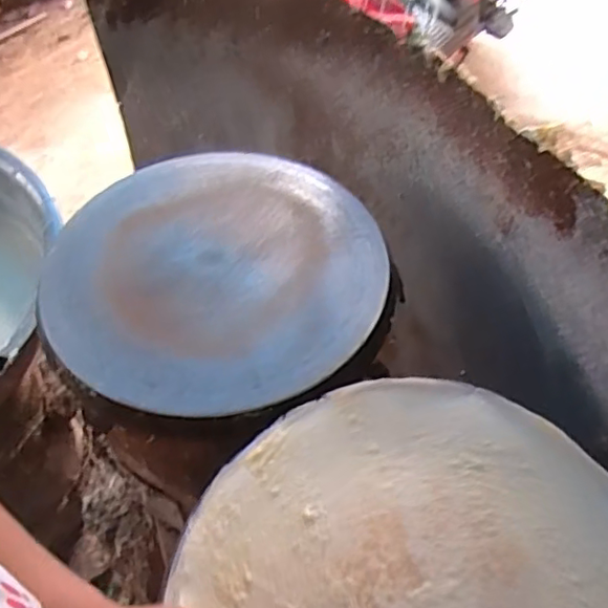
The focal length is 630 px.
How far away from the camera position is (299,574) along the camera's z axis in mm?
480

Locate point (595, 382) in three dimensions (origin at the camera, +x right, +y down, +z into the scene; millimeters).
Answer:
(319, 85, 688)

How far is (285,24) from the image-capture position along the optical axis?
94.0cm

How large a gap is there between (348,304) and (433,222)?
33.9 cm

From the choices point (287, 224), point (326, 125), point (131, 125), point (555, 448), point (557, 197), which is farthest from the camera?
point (131, 125)

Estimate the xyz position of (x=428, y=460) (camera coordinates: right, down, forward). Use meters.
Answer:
(0.107, 0.134, 0.540)

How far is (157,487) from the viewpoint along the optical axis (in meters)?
0.791

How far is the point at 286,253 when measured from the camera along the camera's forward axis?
2.327ft

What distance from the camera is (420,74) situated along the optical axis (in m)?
0.759

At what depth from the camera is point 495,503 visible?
51.1cm

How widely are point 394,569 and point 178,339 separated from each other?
305 millimetres

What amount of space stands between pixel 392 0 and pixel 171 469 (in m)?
1.201

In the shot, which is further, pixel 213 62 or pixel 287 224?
pixel 213 62

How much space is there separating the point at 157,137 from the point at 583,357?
871mm

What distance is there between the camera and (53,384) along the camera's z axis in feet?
3.853

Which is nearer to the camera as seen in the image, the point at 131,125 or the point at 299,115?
the point at 299,115

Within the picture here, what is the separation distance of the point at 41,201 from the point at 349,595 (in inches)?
30.92

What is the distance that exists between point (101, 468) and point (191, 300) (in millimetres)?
932

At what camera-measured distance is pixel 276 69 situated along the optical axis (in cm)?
100.8

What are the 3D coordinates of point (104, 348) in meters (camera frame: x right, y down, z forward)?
(-0.204, 0.045, 0.642)

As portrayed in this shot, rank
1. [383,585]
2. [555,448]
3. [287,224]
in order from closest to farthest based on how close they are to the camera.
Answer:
[383,585]
[555,448]
[287,224]

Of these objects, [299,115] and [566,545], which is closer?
[566,545]

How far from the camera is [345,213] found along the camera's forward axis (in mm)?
750
